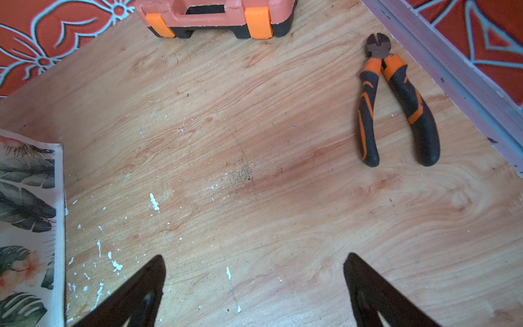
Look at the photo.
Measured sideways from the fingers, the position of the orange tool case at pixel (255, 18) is 0.003 m to the left.
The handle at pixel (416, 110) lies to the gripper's right.
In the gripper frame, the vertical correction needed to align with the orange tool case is 0.137 m up.
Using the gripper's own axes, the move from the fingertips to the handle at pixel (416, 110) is 0.163 m to the right, 0.046 m up and 0.126 m forward.
